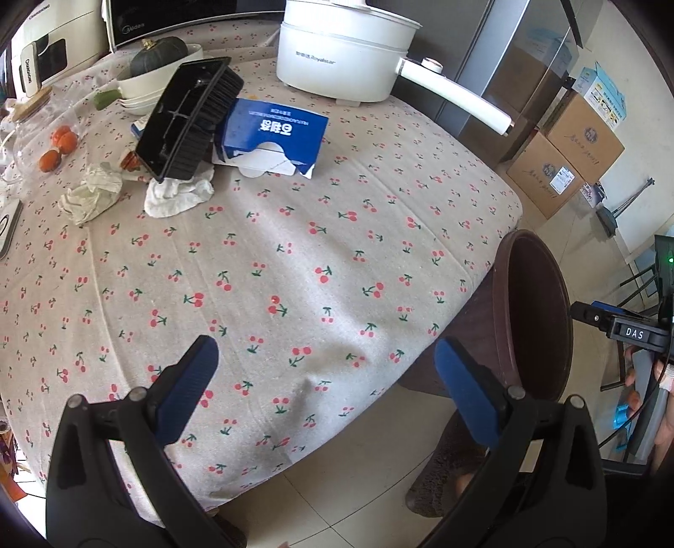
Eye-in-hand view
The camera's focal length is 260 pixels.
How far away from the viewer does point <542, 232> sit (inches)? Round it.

33 inches.

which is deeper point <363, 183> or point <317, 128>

Point <363, 183>, by depth.

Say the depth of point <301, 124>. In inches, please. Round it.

That's 8 inches.

